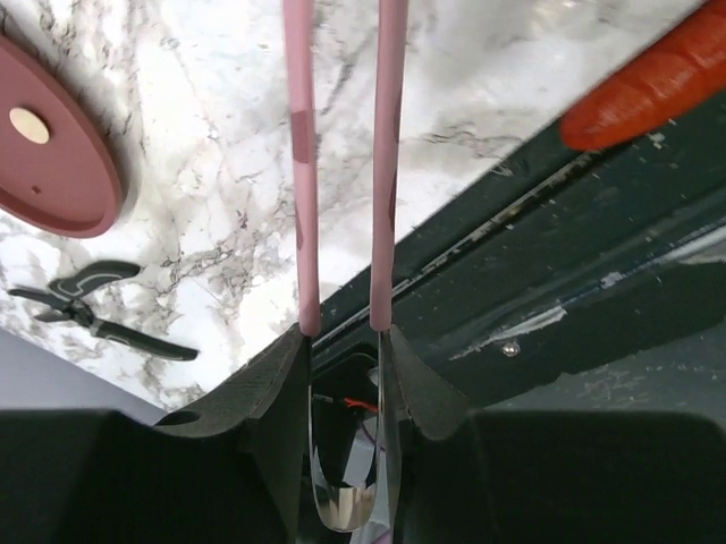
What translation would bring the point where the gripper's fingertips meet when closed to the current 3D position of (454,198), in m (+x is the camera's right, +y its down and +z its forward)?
(0.054, -0.061, 0.092)

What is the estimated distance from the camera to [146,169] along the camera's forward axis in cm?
26.2

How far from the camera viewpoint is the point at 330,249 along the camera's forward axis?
10.81 inches

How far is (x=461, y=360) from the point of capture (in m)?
0.32

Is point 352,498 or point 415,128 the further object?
point 352,498

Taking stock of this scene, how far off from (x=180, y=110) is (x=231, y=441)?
0.21 metres

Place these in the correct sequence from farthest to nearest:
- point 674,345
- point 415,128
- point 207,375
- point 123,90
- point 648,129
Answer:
point 207,375, point 674,345, point 123,90, point 415,128, point 648,129

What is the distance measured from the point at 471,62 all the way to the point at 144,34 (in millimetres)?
149

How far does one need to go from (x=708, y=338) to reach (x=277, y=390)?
26.6cm

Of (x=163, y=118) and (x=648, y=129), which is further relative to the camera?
(x=163, y=118)

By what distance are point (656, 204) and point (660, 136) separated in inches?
1.36

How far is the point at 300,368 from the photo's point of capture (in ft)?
0.37

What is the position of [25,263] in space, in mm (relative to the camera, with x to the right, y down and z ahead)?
(-288, -12, 371)

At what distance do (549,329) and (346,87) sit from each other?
0.19 meters

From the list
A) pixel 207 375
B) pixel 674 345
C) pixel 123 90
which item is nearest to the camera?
pixel 123 90

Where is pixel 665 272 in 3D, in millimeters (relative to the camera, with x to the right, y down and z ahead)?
(152, -3, 225)

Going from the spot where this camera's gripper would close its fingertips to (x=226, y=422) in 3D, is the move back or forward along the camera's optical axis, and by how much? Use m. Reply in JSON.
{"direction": "back", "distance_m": 0.079}

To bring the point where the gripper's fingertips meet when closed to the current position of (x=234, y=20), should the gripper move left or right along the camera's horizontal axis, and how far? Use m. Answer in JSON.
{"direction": "left", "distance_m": 0.050}

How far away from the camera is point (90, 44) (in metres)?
0.21

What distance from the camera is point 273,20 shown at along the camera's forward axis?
0.18 m

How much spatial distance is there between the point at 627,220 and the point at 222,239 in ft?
0.77

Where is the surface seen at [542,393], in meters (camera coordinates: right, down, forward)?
(0.130, 0.086, 0.326)

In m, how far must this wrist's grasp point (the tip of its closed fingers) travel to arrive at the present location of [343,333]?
0.20

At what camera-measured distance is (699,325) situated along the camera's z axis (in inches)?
9.62

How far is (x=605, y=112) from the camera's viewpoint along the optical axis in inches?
6.92

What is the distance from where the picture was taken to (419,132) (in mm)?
206

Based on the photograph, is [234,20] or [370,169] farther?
[370,169]
